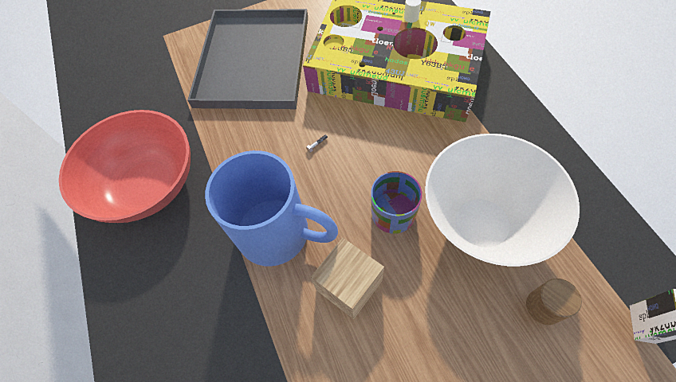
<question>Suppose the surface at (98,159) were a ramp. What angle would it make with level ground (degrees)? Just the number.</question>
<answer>55</answer>
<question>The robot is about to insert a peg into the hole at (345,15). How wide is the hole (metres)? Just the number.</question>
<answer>0.039</answer>
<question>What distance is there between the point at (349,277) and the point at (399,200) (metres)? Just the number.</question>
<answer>0.111</answer>
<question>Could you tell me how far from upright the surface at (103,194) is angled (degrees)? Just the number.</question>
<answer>50</answer>
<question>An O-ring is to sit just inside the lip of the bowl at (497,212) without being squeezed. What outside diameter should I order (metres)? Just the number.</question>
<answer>0.124</answer>
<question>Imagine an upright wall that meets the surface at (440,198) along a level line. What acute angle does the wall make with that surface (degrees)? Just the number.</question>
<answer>31</answer>
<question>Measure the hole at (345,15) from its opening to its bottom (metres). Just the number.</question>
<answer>0.024</answer>
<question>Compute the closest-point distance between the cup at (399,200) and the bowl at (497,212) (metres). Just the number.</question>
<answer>0.009</answer>
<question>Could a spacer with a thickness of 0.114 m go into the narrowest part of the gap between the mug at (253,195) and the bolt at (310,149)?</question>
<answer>no</answer>
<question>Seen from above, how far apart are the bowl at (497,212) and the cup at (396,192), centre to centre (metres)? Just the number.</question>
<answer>0.088</answer>
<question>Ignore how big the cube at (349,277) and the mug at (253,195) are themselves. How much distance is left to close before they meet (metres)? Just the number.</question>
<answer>0.005</answer>
